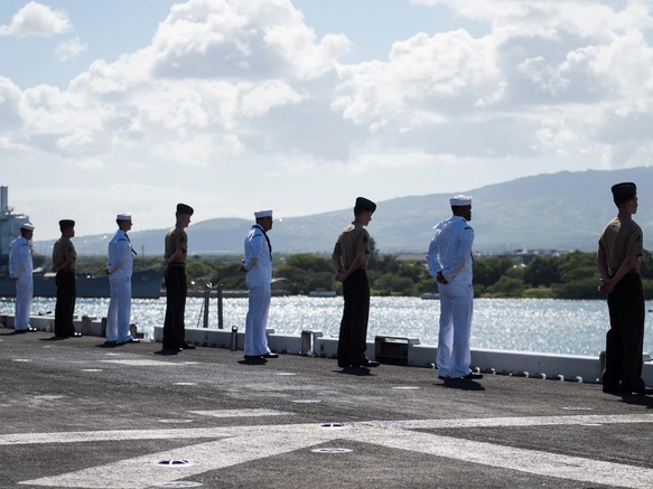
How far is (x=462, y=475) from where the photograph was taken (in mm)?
7319

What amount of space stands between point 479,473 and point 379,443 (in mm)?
1468

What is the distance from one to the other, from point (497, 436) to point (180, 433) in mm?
2240

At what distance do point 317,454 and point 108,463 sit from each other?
1.32m

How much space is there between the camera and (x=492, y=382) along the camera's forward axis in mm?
14868

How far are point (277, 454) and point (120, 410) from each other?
315cm

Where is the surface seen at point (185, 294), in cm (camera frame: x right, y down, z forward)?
(-234, 84, 2158)

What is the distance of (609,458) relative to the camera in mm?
8152

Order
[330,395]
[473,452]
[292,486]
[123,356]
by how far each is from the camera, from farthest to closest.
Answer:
[123,356], [330,395], [473,452], [292,486]

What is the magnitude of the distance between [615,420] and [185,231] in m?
12.8

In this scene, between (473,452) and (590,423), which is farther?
(590,423)

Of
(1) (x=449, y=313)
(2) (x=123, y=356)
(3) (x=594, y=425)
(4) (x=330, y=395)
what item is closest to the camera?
(3) (x=594, y=425)

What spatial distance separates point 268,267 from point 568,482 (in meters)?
13.2

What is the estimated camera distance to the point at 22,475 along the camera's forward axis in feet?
23.4

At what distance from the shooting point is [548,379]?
15.4 m

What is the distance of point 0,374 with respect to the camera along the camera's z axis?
48.5 ft

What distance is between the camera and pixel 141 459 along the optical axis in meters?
7.81

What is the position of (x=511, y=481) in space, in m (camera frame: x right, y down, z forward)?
(1.01, 1.29, 7.09)

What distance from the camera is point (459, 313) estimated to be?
15820 millimetres

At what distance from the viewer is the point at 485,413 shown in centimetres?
1095

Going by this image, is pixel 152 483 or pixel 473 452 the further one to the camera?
pixel 473 452

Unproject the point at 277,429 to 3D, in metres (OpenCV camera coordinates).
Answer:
(-0.36, 1.35, 9.51)

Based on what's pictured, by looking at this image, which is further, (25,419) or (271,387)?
(271,387)
